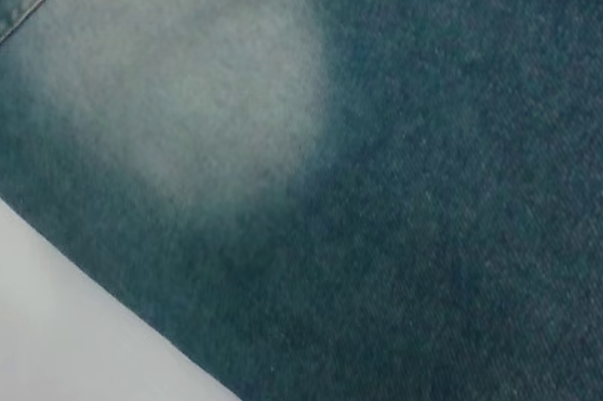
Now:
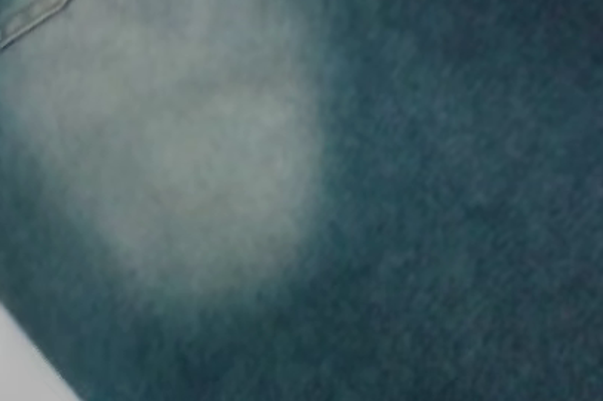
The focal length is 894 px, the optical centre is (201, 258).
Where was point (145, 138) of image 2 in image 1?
[163, 73]
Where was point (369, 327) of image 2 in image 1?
[391, 193]
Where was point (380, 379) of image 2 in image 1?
[408, 237]
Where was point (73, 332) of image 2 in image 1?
[126, 262]
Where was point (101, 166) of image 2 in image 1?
[127, 108]
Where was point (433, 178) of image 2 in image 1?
[428, 45]
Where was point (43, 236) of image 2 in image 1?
[85, 183]
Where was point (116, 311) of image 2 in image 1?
[161, 235]
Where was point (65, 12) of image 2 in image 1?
out of view
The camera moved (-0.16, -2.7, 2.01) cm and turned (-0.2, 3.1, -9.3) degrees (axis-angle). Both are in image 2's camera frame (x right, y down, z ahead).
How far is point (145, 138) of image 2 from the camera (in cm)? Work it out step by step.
Same point in image 1: (163, 73)
Lens distortion: small
Without the rotation = (163, 73) rotated by (0.2, -3.1, 9.3) degrees = (145, 62)
Shift in y = 62 - 138 = -76 px
Pixels from centre = 62 - 258 = -196 px
Depth = (focal length × move down - pixels from centre × move ahead) / shift = (894 × (-2.7) - (-196) × 2.01) / (-76) = (-2413.8 - (-393.96)) / (-76) = -2019.84 / (-76) = 26.6 cm
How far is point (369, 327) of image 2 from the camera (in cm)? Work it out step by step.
Same point in image 1: (391, 193)
Lens distortion: small
Without the rotation = (391, 193) rotated by (0.2, -3.1, 9.3) degrees = (349, 218)
Shift in y = 218 - 327 = -109 px
Pixels from centre = 218 - 258 = -40 px
Depth = (focal length × move down - pixels from centre × move ahead) / shift = (894 × (-2.7) - (-40) × 2.01) / (-109) = (-2413.8 - (-80.4)) / (-109) = -2333.4 / (-109) = 21.4 cm
